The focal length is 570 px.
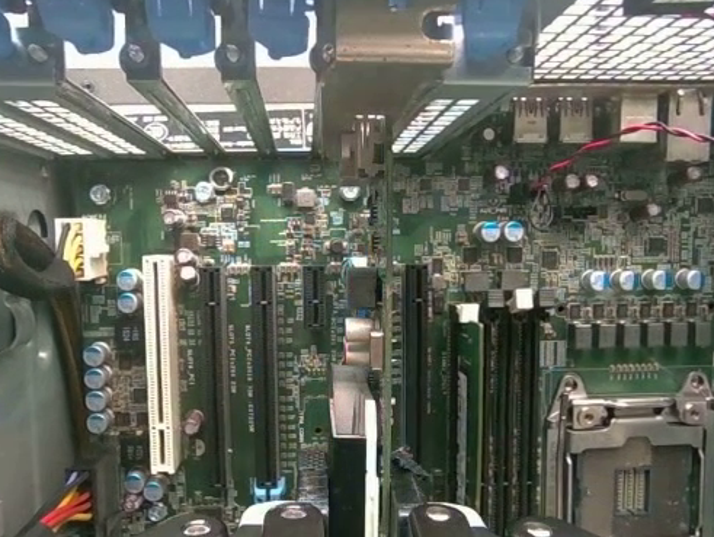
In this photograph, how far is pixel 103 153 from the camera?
0.21 metres

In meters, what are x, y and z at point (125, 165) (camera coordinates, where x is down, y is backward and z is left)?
(-0.041, -0.225, 0.092)

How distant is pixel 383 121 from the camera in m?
0.16

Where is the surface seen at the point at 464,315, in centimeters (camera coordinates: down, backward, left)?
(1.8, -22.1, -4.1)

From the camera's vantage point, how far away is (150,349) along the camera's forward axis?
21.7cm

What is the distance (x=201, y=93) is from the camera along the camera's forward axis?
139 millimetres

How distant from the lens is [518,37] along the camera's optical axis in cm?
12.4

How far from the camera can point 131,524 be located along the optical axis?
228 millimetres

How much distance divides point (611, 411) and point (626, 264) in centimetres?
6.2

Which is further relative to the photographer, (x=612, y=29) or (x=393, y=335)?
(x=393, y=335)

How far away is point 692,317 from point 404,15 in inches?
7.82

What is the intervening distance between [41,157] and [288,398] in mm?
133

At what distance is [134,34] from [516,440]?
8.15 inches

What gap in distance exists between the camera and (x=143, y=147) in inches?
8.08

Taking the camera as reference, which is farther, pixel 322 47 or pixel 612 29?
pixel 612 29

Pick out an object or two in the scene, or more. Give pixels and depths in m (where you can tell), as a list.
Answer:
- gpu (354, 504)
- empty processor socket (627, 482): 0.247 m
- green motherboard (621, 226): 0.244 m

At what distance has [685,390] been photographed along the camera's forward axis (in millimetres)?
250
